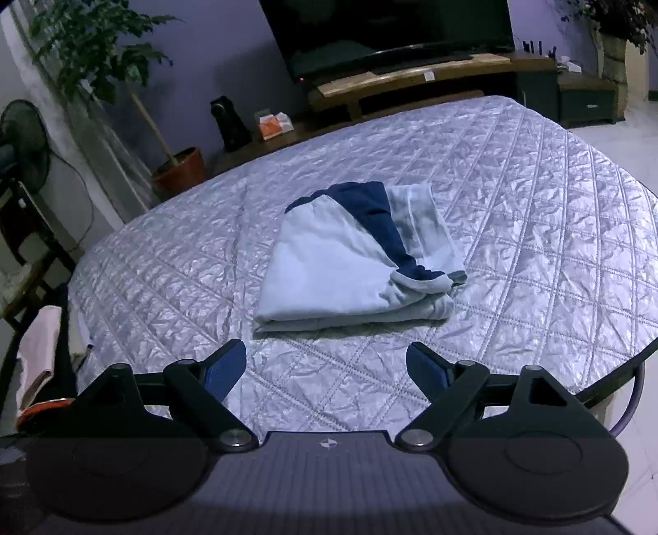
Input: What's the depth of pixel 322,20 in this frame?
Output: roughly 77.7cm
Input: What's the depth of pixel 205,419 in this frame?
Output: roughly 6.1cm
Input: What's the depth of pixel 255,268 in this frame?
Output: roughly 36.9cm
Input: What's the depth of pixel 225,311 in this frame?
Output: roughly 33.5cm
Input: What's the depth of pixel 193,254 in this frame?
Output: roughly 44.2cm
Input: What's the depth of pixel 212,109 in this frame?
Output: roughly 100.1cm
